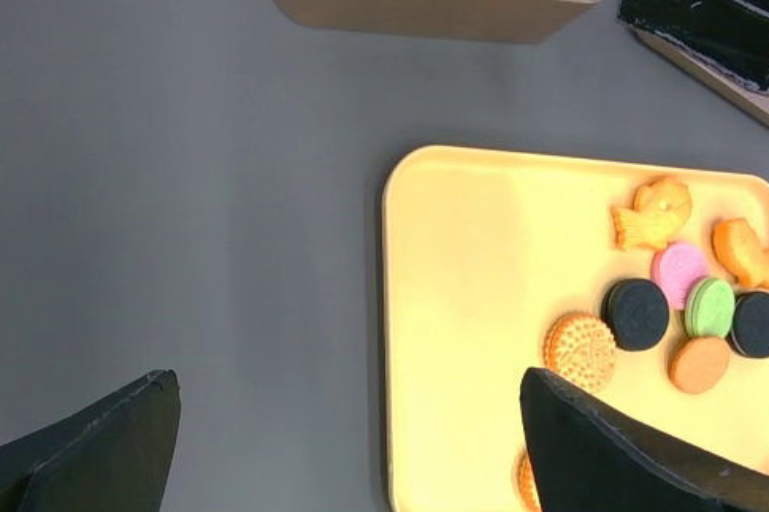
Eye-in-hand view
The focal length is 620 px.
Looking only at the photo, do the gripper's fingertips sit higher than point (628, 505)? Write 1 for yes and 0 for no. 1.
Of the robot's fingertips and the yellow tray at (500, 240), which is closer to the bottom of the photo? The robot's fingertips are closer to the bottom edge than the yellow tray at (500, 240).
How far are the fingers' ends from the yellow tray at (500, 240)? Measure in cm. 23.9 cm away.
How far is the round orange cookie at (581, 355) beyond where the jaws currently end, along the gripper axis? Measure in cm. The round orange cookie at (581, 355): 13.3 cm.
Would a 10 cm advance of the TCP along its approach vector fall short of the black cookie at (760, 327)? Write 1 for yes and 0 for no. 1
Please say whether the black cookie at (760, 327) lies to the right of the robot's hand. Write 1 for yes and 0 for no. 1
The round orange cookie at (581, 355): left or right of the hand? I'm going with right.
